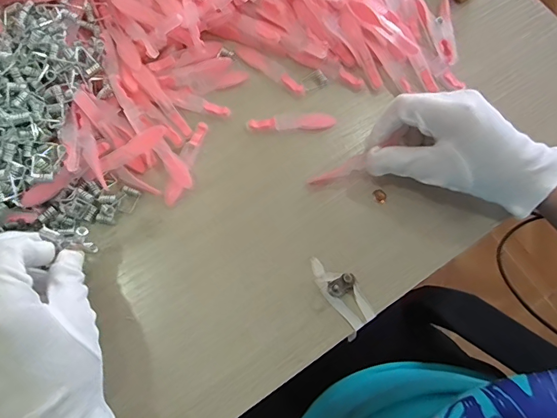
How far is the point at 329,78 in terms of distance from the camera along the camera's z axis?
0.368 metres

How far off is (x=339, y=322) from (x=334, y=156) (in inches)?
5.40

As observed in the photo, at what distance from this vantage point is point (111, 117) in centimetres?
32.1

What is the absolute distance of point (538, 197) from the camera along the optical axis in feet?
0.968

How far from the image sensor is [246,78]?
0.364 m

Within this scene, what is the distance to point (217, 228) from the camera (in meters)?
0.331

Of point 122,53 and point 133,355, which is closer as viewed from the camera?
point 133,355

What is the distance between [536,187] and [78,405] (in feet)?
1.077

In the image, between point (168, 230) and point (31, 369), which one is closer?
point (31, 369)

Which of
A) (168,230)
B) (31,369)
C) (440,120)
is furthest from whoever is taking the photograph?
(168,230)

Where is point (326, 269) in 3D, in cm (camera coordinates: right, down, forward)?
(3.8, 4.8, 32.3)

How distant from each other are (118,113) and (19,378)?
203 millimetres

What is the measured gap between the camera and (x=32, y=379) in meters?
0.215

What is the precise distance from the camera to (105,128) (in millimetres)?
320

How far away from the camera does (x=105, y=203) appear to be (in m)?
0.321

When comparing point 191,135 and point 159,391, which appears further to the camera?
point 191,135

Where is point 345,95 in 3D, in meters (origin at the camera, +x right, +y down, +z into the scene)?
(0.060, -0.102, 0.367)

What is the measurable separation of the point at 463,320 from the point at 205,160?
1.042ft

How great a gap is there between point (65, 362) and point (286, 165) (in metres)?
0.215

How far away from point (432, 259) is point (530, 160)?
100 mm

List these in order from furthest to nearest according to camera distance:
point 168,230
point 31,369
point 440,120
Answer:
point 168,230
point 440,120
point 31,369

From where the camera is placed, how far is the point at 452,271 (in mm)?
1045

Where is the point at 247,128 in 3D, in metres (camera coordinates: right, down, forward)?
(-0.028, -0.070, 0.351)
